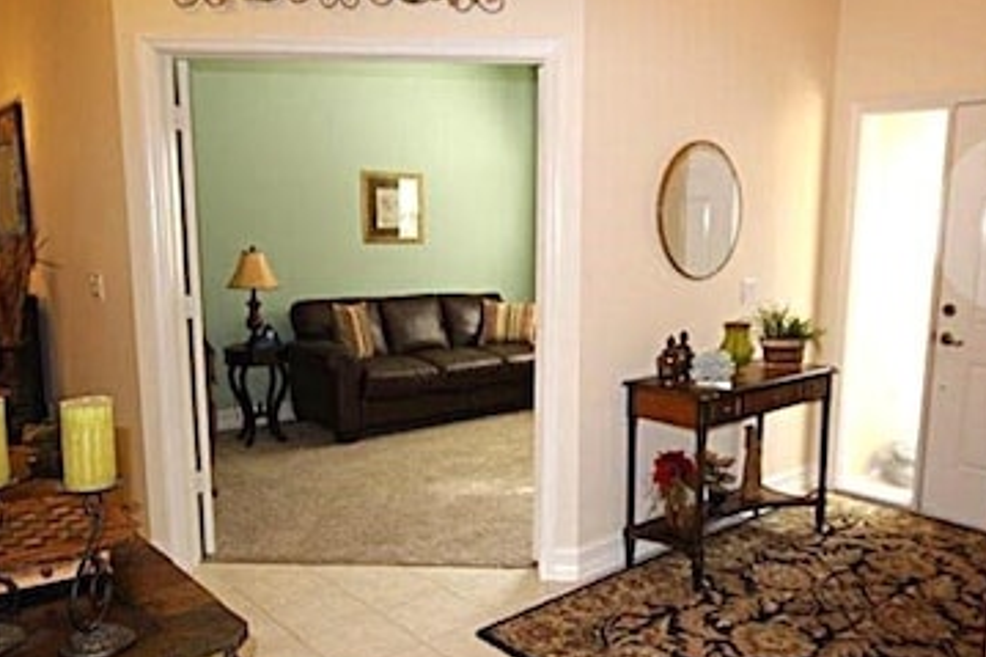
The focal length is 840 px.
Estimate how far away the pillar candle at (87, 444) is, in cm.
132.7
